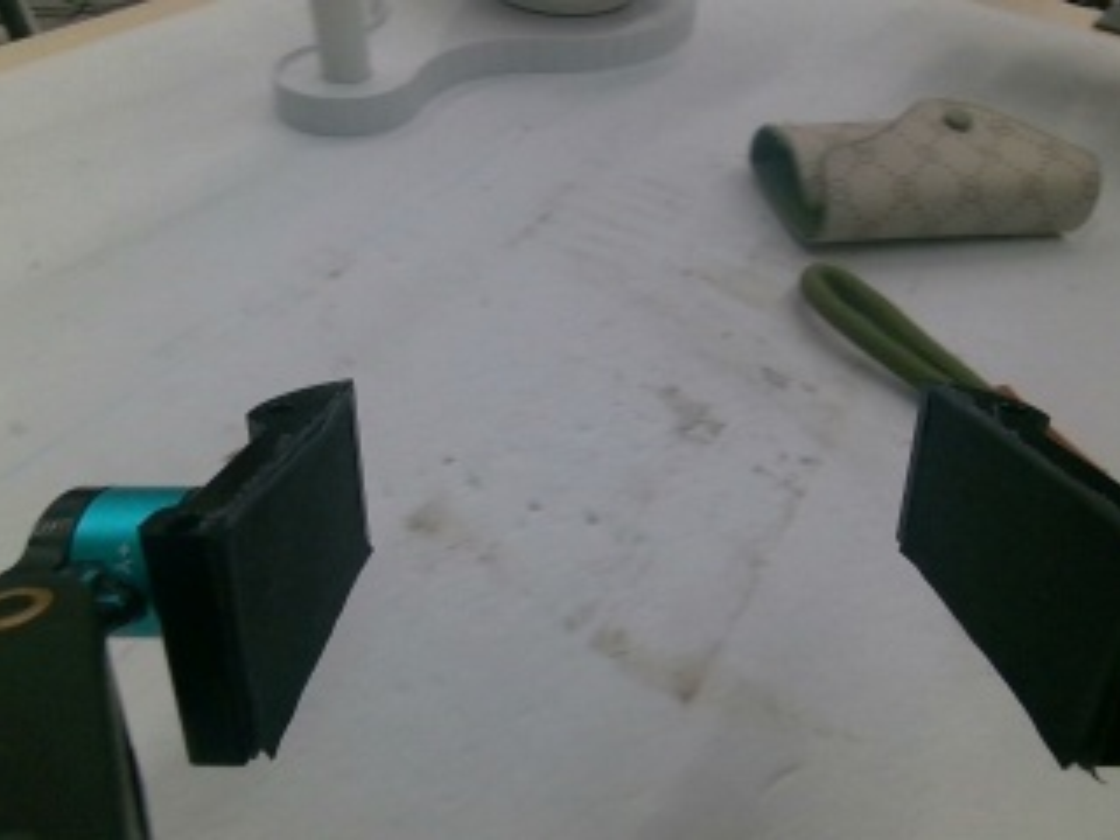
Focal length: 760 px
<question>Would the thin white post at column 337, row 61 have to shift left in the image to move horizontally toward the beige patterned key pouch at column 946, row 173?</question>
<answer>no</answer>
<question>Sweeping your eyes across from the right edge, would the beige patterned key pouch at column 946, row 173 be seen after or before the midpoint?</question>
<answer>before</answer>
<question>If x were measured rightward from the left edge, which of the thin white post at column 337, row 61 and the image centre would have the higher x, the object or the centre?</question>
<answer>the centre</answer>
